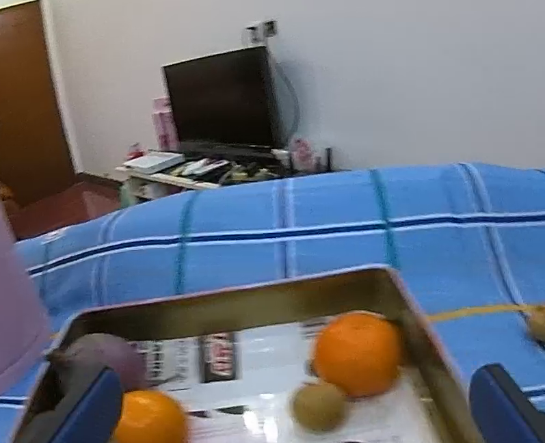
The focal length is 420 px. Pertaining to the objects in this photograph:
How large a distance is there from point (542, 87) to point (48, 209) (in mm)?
3803

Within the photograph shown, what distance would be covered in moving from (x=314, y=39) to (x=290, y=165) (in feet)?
1.690

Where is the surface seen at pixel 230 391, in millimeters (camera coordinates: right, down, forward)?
(-25, 95, 220)

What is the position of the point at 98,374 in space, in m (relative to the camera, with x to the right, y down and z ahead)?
(-0.044, 0.037, 0.093)

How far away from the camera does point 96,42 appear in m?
2.875

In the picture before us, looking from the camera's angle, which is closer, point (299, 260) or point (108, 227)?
point (299, 260)

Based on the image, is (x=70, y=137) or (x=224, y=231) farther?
(x=70, y=137)

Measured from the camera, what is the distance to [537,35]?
0.954m

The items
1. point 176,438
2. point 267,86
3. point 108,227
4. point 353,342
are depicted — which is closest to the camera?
point 176,438

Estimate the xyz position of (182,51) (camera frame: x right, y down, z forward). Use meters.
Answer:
(-0.505, -0.950, 2.166)

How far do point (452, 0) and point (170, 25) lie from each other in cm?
160.4

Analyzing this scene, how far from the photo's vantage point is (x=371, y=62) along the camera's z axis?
140.4cm

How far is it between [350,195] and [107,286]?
0.678 ft

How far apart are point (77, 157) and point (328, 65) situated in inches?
131.44

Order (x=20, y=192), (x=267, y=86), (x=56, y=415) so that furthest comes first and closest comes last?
(x=20, y=192)
(x=267, y=86)
(x=56, y=415)

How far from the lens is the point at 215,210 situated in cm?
33.6

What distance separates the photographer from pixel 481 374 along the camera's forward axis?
9.4cm

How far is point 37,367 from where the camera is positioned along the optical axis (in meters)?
0.260

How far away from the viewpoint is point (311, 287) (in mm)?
241

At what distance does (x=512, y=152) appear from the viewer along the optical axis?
1156 millimetres

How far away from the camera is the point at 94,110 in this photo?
10.840 feet

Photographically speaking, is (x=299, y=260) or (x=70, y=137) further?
(x=70, y=137)
